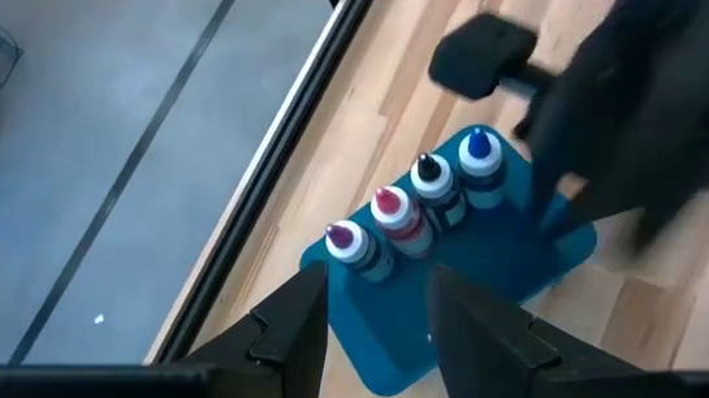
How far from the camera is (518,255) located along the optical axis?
0.346 metres

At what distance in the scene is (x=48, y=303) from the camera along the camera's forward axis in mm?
1699

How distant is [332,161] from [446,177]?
176 mm

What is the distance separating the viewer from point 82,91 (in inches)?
84.03

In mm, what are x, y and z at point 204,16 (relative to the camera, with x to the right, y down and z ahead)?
(-725, -883, 2039)

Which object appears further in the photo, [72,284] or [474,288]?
[72,284]

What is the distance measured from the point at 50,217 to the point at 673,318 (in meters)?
2.254

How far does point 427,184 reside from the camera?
30.0 cm

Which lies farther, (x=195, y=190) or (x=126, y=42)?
(x=126, y=42)

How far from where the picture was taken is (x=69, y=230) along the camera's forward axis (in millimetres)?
1806

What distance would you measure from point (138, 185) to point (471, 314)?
6.353 feet

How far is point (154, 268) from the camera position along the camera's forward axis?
5.198 ft

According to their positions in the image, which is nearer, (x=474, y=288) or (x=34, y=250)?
(x=474, y=288)

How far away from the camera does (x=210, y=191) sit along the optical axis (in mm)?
1634

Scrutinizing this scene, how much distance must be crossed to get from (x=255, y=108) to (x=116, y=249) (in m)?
0.805

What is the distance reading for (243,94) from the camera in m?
1.766

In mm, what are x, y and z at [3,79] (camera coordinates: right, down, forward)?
(-2009, -680, 2364)
